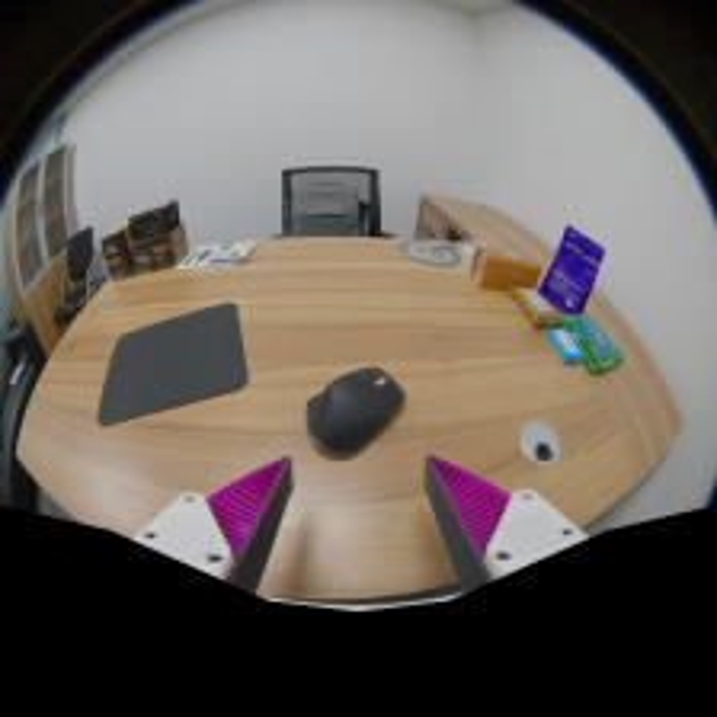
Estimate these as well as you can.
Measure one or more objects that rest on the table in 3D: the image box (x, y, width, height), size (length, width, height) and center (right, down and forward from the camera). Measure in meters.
- black computer mouse: [304, 368, 99, 87], [0.108, 0.070, 0.050], [-0.001, 0.052, 0.288] m

